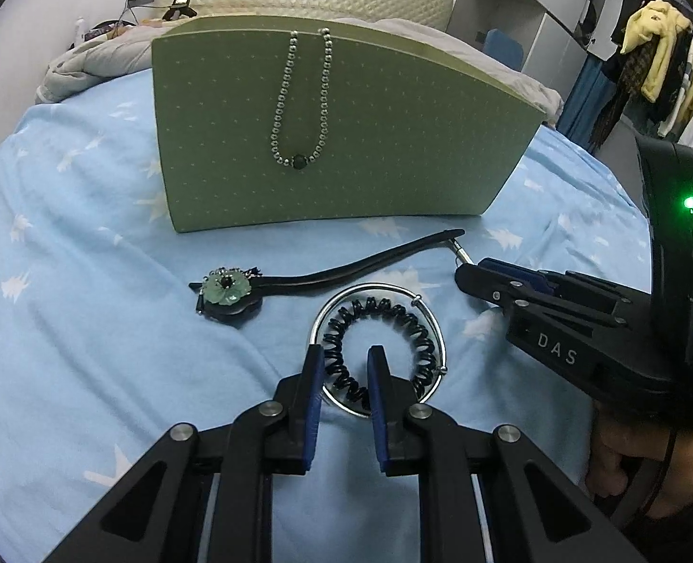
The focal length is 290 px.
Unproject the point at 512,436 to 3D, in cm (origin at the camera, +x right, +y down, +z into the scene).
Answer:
(4.5, 4.2, 6.2)

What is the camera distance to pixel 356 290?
14.3 cm

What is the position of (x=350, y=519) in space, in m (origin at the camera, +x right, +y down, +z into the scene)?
(0.002, 0.086, 0.081)

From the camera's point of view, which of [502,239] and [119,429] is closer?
[119,429]

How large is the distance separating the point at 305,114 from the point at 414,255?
102 mm

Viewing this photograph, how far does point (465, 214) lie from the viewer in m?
0.218

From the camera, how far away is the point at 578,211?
31.8 centimetres

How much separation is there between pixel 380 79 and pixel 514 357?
156 millimetres

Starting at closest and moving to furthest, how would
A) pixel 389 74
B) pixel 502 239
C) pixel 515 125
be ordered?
pixel 389 74, pixel 515 125, pixel 502 239

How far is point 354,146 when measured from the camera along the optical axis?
14.1 centimetres

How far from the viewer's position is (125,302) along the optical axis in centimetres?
11.1

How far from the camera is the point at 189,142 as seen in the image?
0.346 feet

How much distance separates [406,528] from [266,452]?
0.068 metres

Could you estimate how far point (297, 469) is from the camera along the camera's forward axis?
64 millimetres

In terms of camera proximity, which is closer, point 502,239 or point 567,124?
point 502,239

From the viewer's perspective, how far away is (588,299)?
13.2 centimetres

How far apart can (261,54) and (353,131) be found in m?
0.061

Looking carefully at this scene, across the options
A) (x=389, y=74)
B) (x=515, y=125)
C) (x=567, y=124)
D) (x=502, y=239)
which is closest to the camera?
(x=389, y=74)

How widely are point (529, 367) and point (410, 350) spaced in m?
0.072

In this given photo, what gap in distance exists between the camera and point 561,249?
0.729 ft

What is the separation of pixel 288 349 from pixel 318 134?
101 millimetres

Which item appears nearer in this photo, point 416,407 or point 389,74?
point 416,407

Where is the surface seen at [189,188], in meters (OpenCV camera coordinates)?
(-0.077, -0.046, 0.124)
